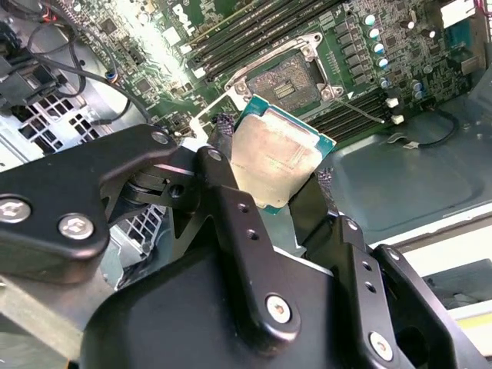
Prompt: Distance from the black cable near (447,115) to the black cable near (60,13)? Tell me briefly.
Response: That's roughly 36.5 cm.

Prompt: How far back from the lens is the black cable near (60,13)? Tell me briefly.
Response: I'd say 26.3 cm.

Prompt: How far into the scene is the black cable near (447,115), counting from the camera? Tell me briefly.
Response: Close to 28.9 cm.

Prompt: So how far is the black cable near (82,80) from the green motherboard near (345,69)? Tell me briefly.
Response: My estimate is 25.4 cm.

